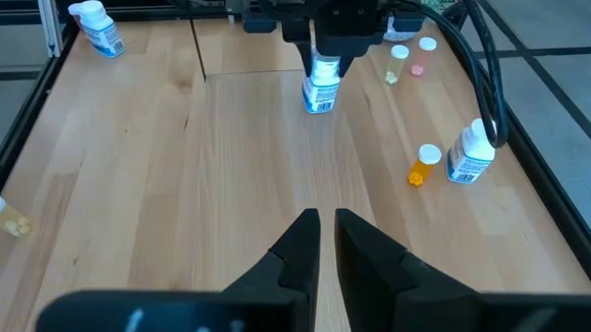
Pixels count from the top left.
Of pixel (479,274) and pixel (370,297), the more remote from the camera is pixel (479,274).
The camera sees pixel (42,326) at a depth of 35 millimetres.
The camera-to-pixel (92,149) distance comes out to 470 millimetres.
